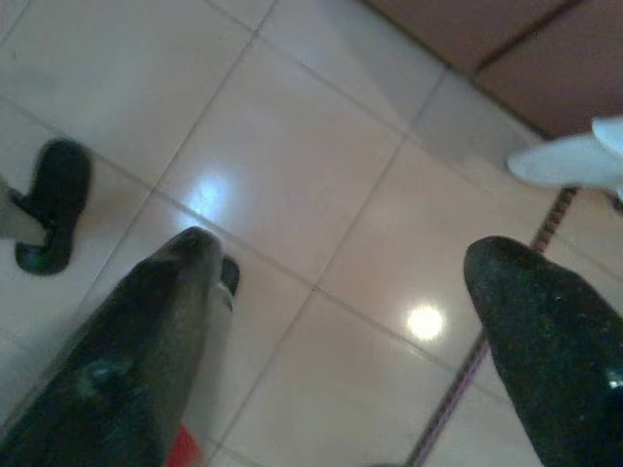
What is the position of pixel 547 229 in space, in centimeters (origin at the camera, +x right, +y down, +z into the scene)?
(40.7, 0.2, 67.5)

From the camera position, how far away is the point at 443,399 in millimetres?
661

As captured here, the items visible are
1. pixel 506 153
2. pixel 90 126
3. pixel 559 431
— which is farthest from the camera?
pixel 506 153

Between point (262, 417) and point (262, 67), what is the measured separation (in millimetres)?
562

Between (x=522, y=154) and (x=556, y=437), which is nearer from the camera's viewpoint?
(x=556, y=437)

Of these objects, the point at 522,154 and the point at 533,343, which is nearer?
the point at 533,343

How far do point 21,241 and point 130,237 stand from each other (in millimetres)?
135

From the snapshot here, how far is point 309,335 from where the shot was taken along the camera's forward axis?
63.7 centimetres

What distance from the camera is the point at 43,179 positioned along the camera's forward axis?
0.569 meters

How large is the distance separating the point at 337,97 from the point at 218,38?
20.7 cm

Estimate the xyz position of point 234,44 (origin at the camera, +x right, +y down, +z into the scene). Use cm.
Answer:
(-12.2, -28.9, 61.5)

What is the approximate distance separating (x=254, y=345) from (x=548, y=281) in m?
0.600

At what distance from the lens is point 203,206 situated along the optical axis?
61.5 cm

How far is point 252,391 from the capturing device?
2.065ft

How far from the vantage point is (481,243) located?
9.7cm

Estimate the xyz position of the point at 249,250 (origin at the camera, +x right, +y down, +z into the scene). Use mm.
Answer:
(-99, 36, 624)

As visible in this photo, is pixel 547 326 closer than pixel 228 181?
Yes

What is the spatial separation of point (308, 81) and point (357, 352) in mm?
448

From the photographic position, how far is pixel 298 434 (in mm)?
639

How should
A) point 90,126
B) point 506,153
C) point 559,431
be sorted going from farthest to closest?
point 506,153 > point 90,126 > point 559,431

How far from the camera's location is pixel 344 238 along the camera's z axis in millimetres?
639

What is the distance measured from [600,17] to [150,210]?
61.3 centimetres

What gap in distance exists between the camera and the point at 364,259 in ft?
2.110
